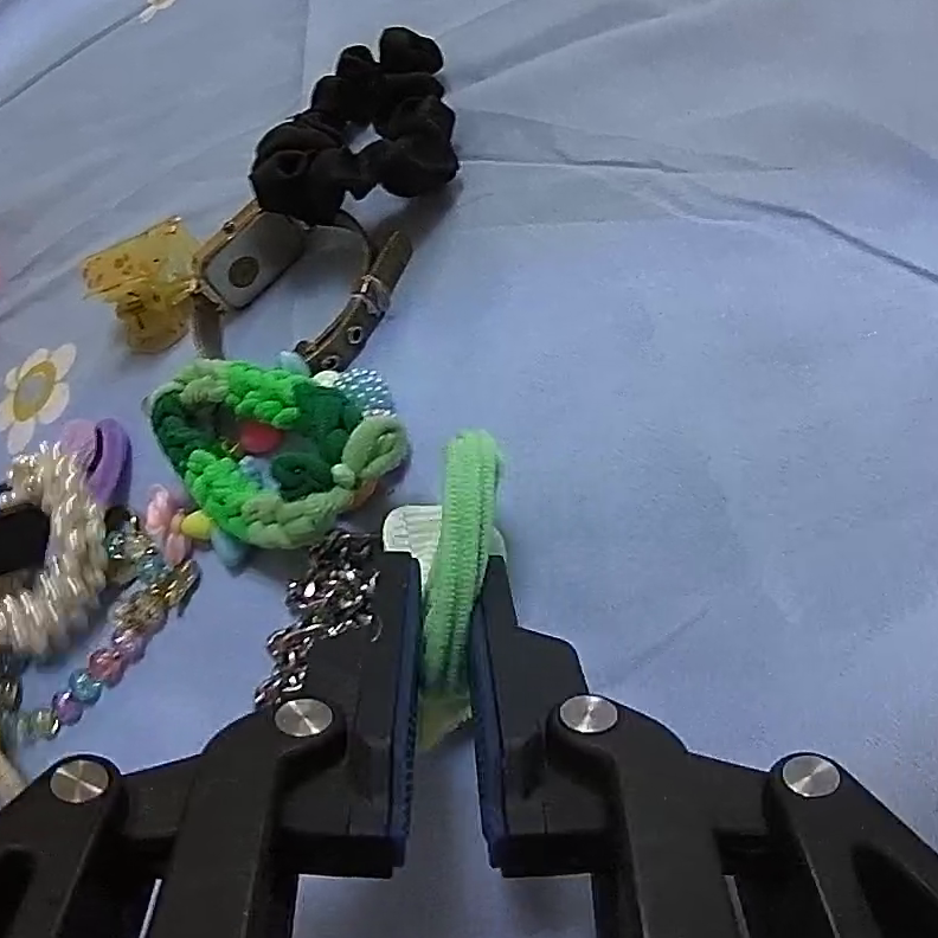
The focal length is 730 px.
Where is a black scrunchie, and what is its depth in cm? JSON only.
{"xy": [302, 174], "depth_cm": 18.5}
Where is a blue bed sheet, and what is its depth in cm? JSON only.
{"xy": [888, 276], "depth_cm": 13.0}
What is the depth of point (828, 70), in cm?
16.3
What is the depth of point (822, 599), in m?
0.106
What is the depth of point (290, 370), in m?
0.170
